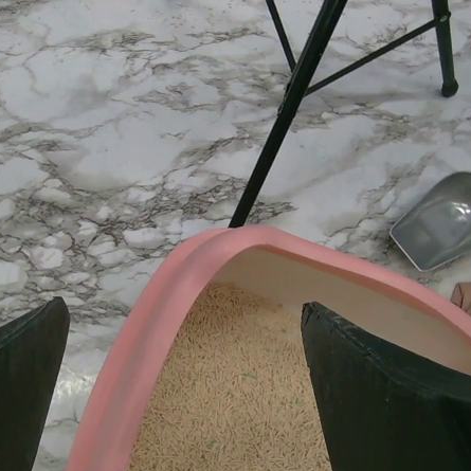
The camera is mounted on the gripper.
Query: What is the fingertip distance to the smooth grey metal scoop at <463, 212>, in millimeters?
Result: 450 millimeters
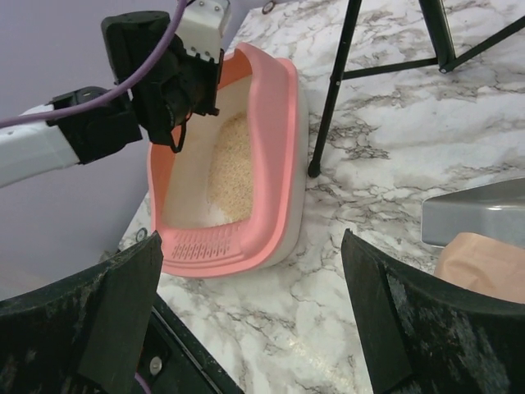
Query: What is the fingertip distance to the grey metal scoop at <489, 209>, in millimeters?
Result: 315 millimeters
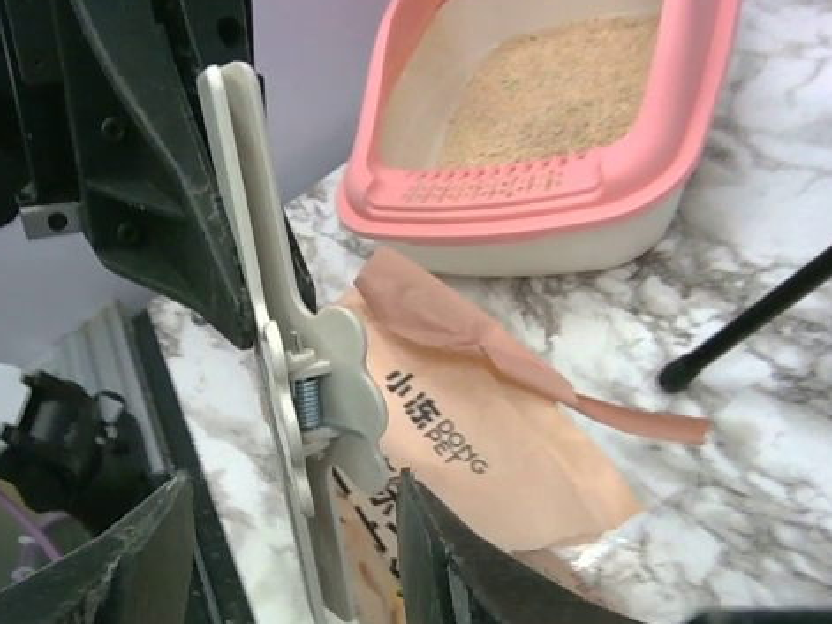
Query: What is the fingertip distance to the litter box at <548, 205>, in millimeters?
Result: 383 millimeters
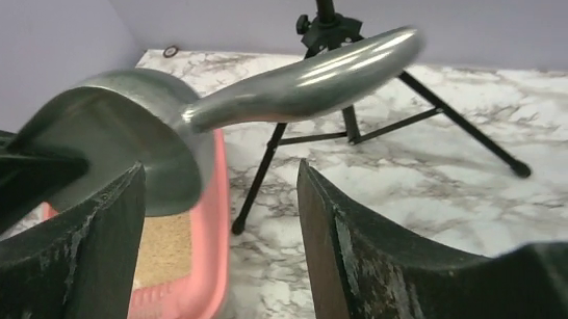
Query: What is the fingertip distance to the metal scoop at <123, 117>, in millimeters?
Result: 60 millimeters
